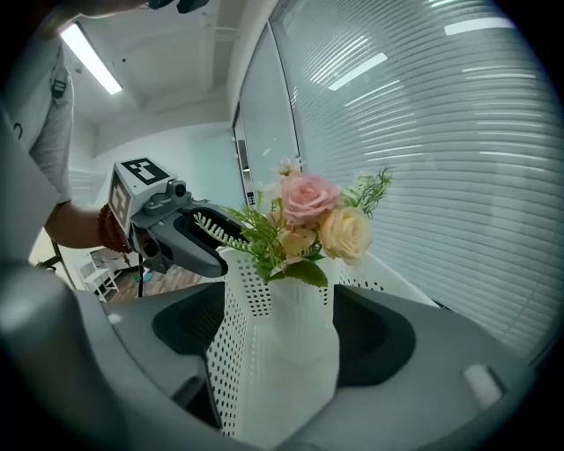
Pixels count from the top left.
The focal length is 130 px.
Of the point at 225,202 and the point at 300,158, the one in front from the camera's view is the point at 300,158.
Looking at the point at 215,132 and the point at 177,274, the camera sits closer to the point at 177,274.
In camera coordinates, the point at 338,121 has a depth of 406 mm.
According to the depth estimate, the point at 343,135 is 415 mm from the camera.
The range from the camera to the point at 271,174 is 1066 mm.
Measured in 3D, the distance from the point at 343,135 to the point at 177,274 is 2669 mm.
